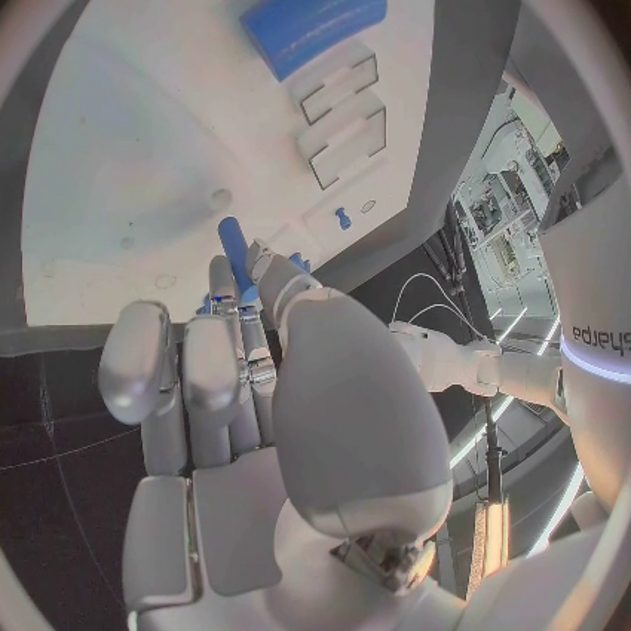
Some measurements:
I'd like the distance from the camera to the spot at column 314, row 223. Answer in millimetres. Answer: 239 mm
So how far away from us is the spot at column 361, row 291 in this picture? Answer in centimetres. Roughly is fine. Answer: 76 cm
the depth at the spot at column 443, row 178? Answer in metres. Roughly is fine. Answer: 0.30 m
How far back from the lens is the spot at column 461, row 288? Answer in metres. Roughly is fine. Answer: 0.65 m
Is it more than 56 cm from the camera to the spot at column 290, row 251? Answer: no
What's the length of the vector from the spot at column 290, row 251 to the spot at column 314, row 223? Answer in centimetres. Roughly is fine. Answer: 5 cm
